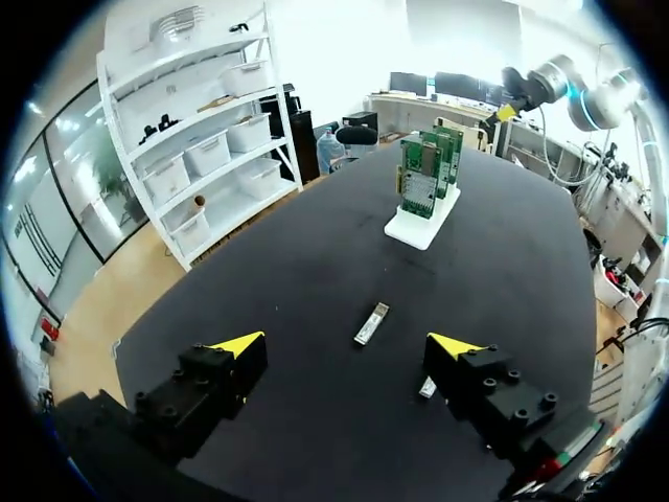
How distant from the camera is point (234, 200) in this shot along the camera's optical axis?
1628 millimetres

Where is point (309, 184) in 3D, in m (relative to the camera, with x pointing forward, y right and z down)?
(2.042, -0.338, -0.692)

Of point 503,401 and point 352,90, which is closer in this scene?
point 503,401

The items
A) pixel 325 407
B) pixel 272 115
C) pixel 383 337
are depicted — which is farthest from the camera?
pixel 272 115

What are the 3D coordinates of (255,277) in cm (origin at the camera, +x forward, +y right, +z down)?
(31.9, -13.7, 3.4)

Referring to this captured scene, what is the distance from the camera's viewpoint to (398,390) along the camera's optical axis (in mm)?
195

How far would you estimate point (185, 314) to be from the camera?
274 millimetres

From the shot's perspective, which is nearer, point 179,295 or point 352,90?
point 179,295

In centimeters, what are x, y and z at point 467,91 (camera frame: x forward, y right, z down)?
(190.3, 158.3, -211.6)

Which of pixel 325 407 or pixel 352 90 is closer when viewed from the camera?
pixel 325 407

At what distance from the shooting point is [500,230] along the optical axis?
0.35 metres

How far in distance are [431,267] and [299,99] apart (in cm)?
213.1

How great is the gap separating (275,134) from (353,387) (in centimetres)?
196.0

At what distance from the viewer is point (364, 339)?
0.24m

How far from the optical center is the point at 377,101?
2559 millimetres

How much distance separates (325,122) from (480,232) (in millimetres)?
2479

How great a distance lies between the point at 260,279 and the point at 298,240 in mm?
97

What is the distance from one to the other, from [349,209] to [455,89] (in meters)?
2.99

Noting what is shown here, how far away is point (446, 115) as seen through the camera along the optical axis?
2.35 metres

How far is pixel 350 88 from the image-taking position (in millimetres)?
2188

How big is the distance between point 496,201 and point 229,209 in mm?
1709

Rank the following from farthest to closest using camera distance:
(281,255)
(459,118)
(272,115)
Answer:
(459,118) → (272,115) → (281,255)

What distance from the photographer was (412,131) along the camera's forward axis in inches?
113.91
